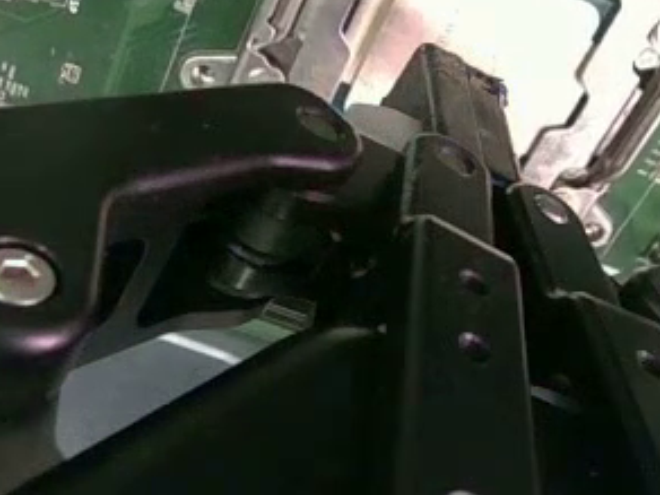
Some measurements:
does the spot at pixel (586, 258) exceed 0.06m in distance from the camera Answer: Yes
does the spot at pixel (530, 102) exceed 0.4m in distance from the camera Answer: No
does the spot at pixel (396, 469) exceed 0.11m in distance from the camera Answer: No
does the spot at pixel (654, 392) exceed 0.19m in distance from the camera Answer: No
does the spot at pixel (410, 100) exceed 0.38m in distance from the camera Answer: No
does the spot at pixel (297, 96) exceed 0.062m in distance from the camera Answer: Yes
